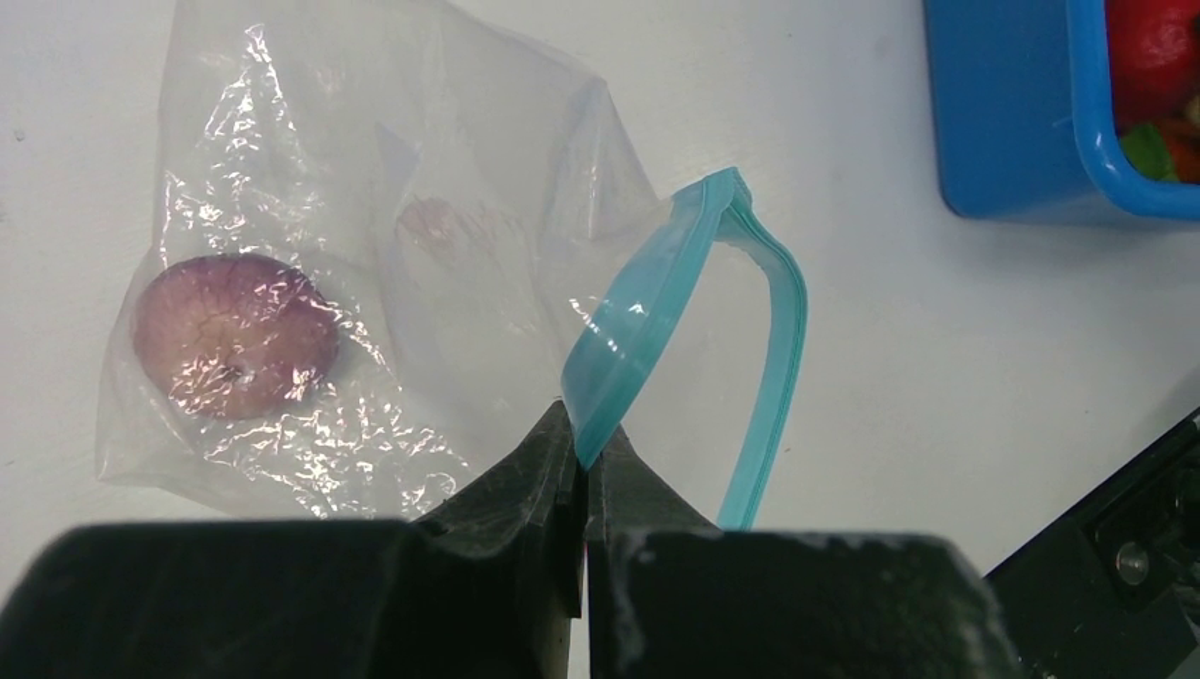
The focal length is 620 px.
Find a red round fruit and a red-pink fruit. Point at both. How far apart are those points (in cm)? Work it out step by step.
Red round fruit: at (1156, 36), depth ≈ 30.7 cm
Red-pink fruit: at (235, 318), depth ≈ 28.2 cm
Offset across the image ≈ 47.1 cm
Depth offset = 30.7 − 28.2 = 2.5 cm
Distance = √(offset across the image² + depth offset²) = √(47.1² + 2.5²) = 47.2 cm
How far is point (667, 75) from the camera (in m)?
0.368
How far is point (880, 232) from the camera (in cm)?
40.3
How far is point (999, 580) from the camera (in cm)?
40.7
